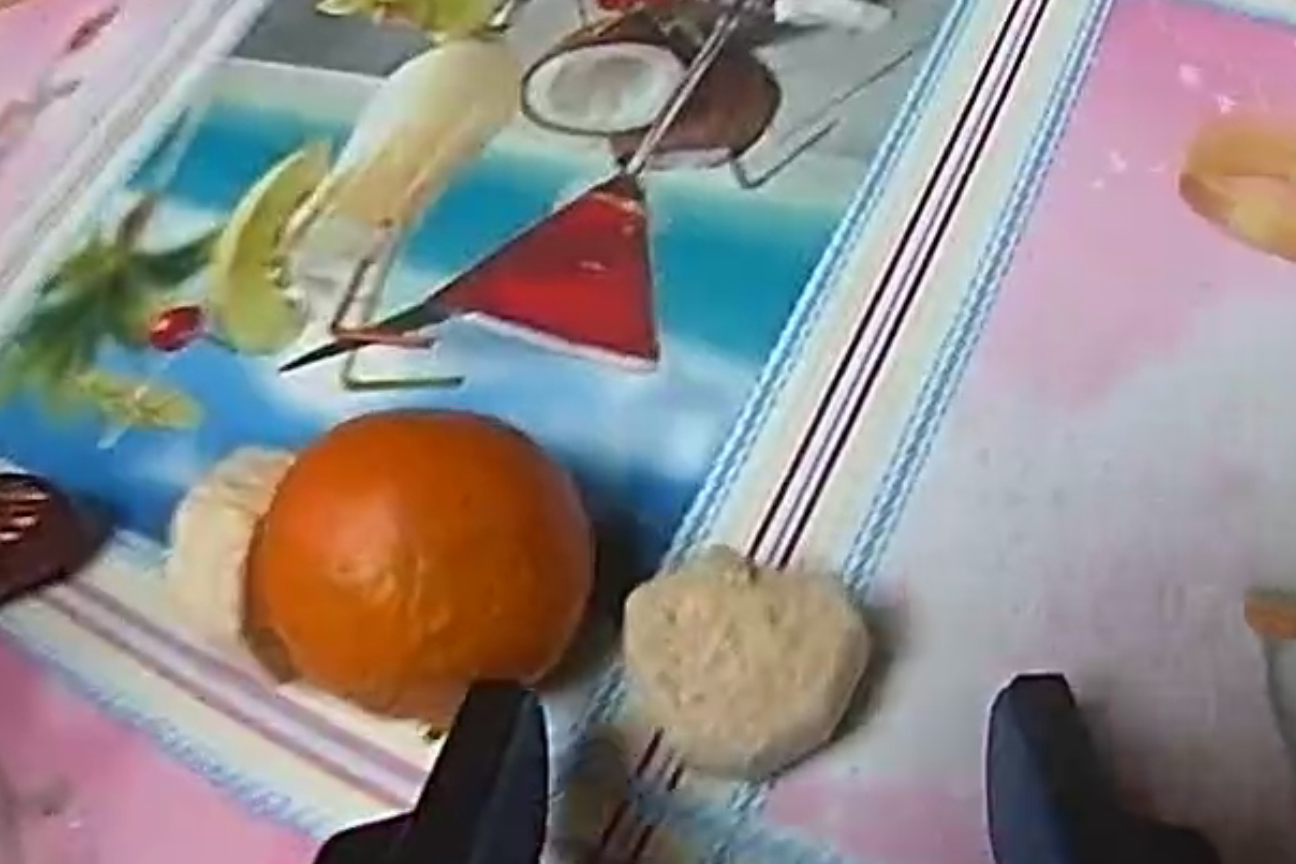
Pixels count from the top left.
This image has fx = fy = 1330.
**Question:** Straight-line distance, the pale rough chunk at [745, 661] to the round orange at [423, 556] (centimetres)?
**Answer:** Close to 3.1 cm.

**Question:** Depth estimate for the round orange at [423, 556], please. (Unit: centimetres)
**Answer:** Approximately 11.7 cm.

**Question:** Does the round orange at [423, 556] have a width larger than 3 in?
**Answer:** no

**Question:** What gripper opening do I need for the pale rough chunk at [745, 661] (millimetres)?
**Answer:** Something like 23 mm.

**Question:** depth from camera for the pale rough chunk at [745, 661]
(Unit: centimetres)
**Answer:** I'd estimate 12.2 cm.

